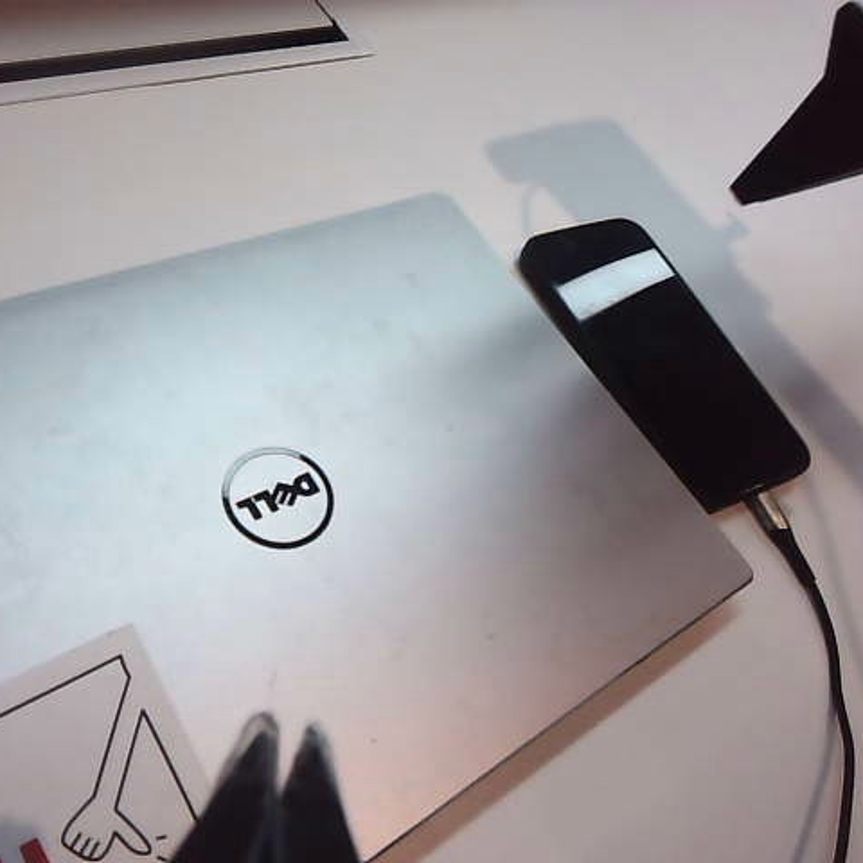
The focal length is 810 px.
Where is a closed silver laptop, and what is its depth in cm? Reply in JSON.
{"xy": [222, 540], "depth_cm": 27.5}
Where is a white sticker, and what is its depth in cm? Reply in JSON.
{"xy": [6, 774], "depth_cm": 22.3}
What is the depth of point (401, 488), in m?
0.31
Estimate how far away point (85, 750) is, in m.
0.23
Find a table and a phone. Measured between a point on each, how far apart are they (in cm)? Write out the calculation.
Table: pixel (26, 162), depth ≈ 36.9 cm
Phone: pixel (664, 364), depth ≈ 39.5 cm
Difference in the image plane ≈ 31.0 cm
Depth difference = 39.5 − 36.9 = 2.6 cm
Distance = √(difference in the image plane² + depth difference²) = √(31.0² + 2.6²) = 31.1 cm
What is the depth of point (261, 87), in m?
0.44
